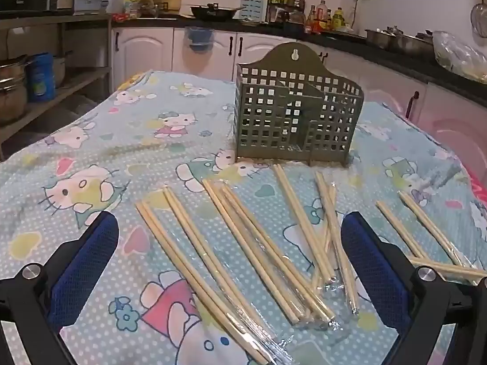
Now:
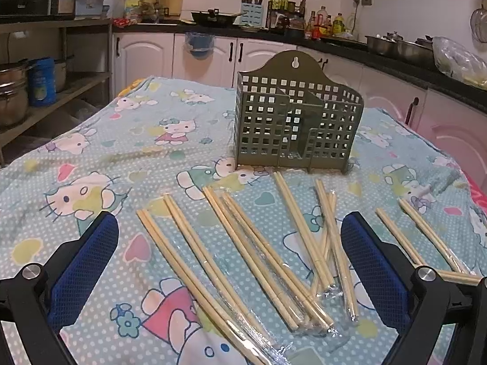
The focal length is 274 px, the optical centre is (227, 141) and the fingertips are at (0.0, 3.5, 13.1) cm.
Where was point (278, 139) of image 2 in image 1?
[278, 131]
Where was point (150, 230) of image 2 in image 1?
[149, 222]
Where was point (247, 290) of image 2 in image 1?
[247, 283]
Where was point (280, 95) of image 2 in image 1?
[280, 87]
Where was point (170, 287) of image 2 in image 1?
[169, 279]
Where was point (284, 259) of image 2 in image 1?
[284, 251]
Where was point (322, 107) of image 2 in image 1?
[322, 99]
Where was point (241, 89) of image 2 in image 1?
[240, 81]
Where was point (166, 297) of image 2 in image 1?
[165, 290]
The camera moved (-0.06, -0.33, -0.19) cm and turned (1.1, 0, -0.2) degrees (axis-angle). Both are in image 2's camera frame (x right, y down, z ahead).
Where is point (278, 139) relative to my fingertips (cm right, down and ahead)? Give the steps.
Same point in image 1: (278, 131)
Lens distortion: small
Corrected for the turn = (278, 131) rotated by (-1.1, 0, 0.2) degrees = (278, 136)
Shift in y = 136 − 139 = -3 px, too small to triangulate
Depth ≈ 36.6 cm
Right of the camera ≈ 6.9 cm
Down from the camera ≈ -0.4 cm
Offset = (right, down, depth) − fingertips = (6.9, -0.4, 36.6) − (0.0, 3.5, 13.1) = (6.9, -3.9, 23.5) cm
Would closing now pinch that exact spot? no
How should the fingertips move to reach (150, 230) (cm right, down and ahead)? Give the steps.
Same point in image 1: (149, 222)
Lens distortion: small
Corrected for the turn = (149, 222) rotated by (-1.1, 0, 0.2) degrees = (148, 227)
Shift in y = 227 − 230 = -3 px, too small to triangulate
Depth ≈ 24.1 cm
Right of the camera ≈ -7.3 cm
Down from the camera ≈ 8.3 cm
Offset = (right, down, depth) − fingertips = (-7.3, 8.3, 24.1) − (0.0, 3.5, 13.1) = (-7.3, 4.8, 11.0) cm
Would closing now pinch that exact spot? no
